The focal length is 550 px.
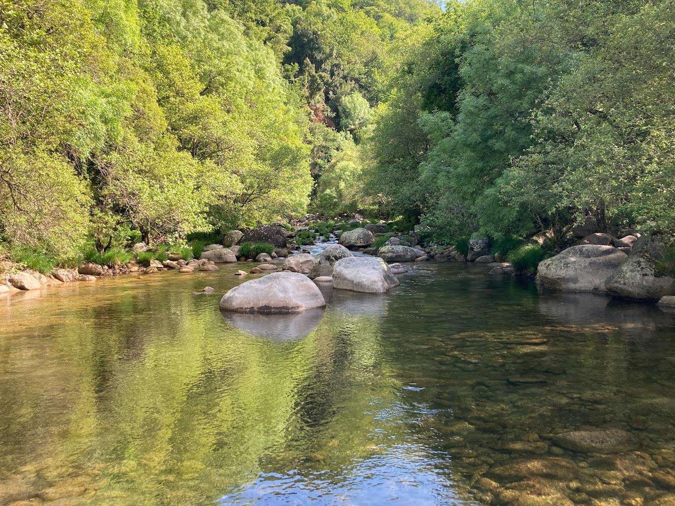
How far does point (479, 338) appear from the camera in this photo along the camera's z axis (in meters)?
12.1

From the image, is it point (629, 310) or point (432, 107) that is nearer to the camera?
point (629, 310)

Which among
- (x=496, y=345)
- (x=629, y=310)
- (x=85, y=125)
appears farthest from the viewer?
(x=85, y=125)

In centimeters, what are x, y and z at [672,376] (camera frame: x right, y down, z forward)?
(553, 203, 921)

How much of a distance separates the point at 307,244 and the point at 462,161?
51.6 feet

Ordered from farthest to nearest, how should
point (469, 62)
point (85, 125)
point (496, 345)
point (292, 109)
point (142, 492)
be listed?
point (292, 109) > point (469, 62) > point (85, 125) > point (496, 345) > point (142, 492)

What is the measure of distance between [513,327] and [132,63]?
85.9 feet

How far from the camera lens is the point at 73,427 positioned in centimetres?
741

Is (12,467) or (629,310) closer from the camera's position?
(12,467)

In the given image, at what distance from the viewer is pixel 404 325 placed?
45.0ft

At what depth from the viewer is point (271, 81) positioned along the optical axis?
183ft

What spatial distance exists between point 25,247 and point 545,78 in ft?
67.4

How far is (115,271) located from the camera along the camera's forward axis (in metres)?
25.5

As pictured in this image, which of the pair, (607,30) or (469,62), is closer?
(607,30)

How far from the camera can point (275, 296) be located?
15.9 metres

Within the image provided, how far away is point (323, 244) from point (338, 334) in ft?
81.9

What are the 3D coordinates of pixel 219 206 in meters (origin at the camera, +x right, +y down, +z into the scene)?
(-7.35, -2.90, 34.15)

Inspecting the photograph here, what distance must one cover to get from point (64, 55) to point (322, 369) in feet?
42.5

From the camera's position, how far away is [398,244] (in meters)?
31.8

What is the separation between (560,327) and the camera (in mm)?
13002

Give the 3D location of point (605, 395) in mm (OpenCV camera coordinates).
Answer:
(4006, 2134, 8332)

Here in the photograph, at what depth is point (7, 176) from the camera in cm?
1433

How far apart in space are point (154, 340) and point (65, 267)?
45.6ft
